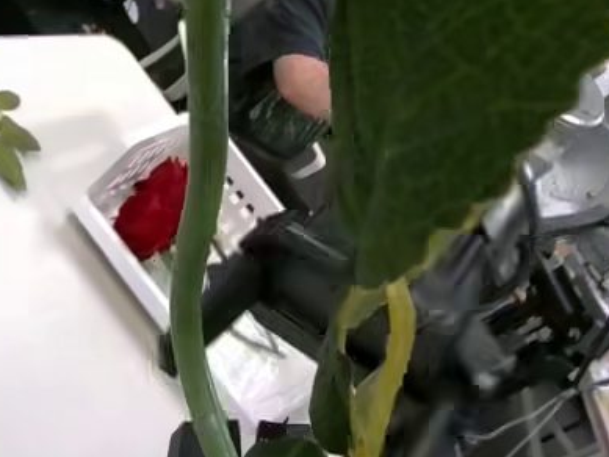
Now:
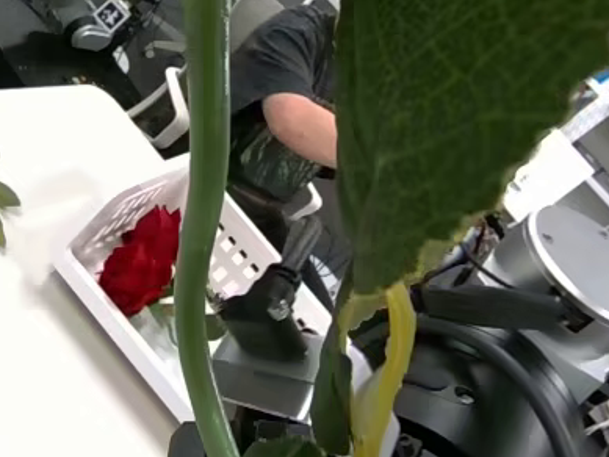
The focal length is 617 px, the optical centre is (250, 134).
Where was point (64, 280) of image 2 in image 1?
[82, 224]
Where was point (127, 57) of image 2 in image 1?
[137, 7]
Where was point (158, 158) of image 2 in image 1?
[171, 112]
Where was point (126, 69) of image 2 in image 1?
[135, 19]
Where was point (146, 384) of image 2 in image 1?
[155, 324]
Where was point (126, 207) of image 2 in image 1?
[140, 157]
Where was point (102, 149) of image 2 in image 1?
[117, 99]
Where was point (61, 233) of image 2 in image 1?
[79, 180]
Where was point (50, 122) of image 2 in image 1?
[68, 71]
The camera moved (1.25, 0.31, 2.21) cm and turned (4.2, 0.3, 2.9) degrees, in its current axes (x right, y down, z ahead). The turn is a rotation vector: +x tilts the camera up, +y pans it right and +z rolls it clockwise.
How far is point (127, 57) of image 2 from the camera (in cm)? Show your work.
In image 1: (137, 7)
Lens distortion: small
With the camera's turn undone = (137, 7) rotated by (-4.2, -0.3, -2.9) degrees = (130, 59)
Parallax in x = 130 - 127 = 3 px, too small to triangulate
Depth: about 305.5 cm
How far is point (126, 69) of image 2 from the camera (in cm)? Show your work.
In image 1: (135, 19)
Lens distortion: small
With the camera's turn undone = (135, 19) rotated by (-4.2, -0.3, -2.9) degrees = (128, 71)
Parallax in x = 128 - 126 = 2 px, too small to triangulate
Depth: about 285.4 cm
